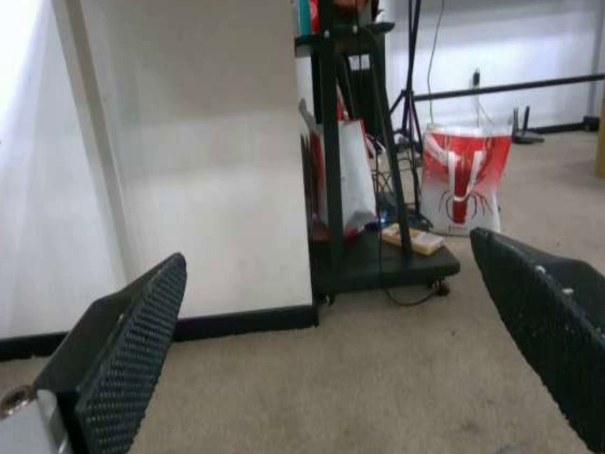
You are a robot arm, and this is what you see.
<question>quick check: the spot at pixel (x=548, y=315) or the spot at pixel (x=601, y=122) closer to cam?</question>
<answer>The spot at pixel (x=548, y=315)</answer>
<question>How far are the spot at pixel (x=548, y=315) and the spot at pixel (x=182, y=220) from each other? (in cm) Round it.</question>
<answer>About 88 cm</answer>
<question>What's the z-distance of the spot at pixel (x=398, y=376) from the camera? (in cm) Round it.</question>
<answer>About 76 cm</answer>
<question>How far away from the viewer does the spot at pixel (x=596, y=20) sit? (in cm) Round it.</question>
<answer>About 275 cm</answer>
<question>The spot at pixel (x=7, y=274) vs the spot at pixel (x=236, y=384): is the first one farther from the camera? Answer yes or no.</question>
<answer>Yes</answer>
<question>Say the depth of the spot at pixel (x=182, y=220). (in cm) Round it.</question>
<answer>About 88 cm</answer>
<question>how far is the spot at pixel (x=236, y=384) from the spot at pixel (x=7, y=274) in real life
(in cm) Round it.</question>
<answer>About 68 cm</answer>
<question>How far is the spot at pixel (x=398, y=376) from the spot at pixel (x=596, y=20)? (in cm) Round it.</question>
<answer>About 325 cm</answer>
